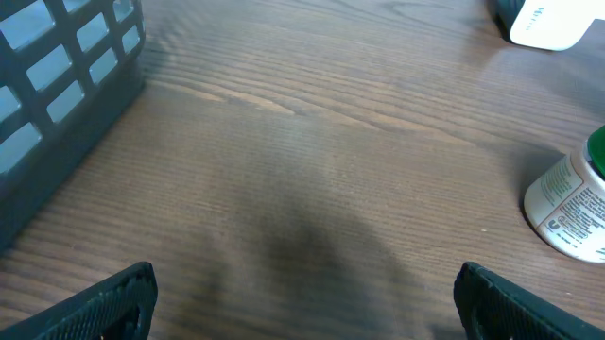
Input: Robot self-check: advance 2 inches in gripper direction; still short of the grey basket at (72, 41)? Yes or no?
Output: yes
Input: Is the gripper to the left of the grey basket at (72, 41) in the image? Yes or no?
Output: no
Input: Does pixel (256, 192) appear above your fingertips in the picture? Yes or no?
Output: yes
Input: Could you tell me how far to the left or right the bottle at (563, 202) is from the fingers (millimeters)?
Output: 164 millimeters right
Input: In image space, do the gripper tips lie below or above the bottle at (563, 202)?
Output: below
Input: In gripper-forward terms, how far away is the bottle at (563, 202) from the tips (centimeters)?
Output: approx. 9.3 centimeters
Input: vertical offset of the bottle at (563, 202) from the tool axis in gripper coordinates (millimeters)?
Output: 31 millimeters down
